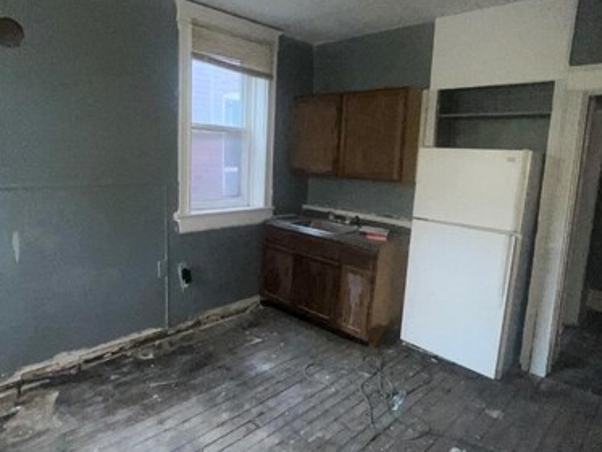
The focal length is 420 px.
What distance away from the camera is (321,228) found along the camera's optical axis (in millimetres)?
3794

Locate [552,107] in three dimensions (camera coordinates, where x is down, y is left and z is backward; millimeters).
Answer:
(-778, -1614, -2938)

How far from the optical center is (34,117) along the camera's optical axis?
2.28 metres

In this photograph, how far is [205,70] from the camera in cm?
335

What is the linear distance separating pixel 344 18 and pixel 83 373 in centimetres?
320

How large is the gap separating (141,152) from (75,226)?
0.68 metres

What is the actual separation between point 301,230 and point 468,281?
4.39 ft

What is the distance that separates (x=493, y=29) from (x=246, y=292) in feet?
9.24

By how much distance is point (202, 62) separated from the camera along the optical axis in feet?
10.6

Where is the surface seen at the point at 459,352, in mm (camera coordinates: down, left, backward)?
(887, -1077, -3084)

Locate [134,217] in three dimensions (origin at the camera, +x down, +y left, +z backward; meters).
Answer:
(-0.06, 1.20, -2.87)

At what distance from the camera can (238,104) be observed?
372 centimetres

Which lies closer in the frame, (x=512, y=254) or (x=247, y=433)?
(x=247, y=433)

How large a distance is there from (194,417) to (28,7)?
2469 mm

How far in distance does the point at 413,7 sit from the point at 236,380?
285 cm

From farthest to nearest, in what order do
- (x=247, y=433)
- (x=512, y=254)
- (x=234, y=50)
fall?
(x=234, y=50)
(x=512, y=254)
(x=247, y=433)

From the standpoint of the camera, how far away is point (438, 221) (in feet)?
10.2

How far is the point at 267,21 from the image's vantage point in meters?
3.44

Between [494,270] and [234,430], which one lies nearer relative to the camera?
[234,430]

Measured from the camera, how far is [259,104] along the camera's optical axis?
3797 millimetres

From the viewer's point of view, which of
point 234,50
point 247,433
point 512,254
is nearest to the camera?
point 247,433

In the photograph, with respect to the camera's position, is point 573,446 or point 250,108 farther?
point 250,108

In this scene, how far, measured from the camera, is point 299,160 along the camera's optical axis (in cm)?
400
